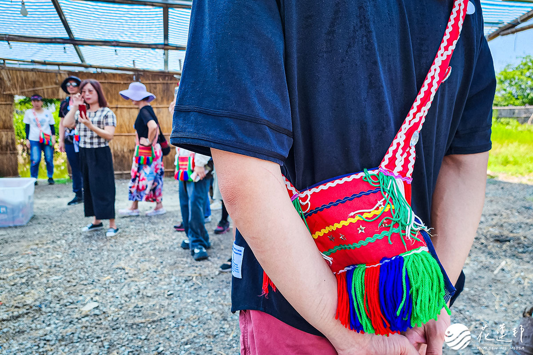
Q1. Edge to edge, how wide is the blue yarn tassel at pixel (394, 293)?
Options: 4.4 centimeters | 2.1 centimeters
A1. 4.4 centimeters

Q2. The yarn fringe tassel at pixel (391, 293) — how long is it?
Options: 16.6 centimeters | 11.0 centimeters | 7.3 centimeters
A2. 16.6 centimeters

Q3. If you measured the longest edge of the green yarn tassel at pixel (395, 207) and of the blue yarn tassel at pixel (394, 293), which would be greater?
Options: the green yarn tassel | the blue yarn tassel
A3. the green yarn tassel

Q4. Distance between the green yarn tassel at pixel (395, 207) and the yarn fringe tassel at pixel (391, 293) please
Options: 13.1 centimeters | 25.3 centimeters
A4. 13.1 centimeters

